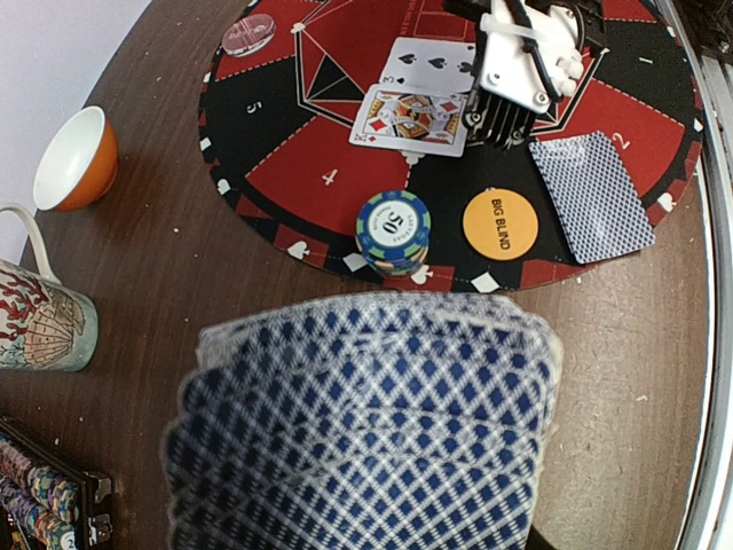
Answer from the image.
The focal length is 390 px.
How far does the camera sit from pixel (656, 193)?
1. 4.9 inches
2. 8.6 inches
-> 2.
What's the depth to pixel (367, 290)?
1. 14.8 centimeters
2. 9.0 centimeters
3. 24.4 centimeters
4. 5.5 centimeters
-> 3.
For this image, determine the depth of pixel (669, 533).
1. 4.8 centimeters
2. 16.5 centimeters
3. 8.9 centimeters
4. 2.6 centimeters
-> 2.
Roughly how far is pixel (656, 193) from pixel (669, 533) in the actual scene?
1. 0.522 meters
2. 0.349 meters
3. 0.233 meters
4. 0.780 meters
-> 3.
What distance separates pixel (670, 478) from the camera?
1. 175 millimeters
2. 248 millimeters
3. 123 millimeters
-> 1.
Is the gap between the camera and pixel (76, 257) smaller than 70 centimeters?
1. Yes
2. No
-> 1.
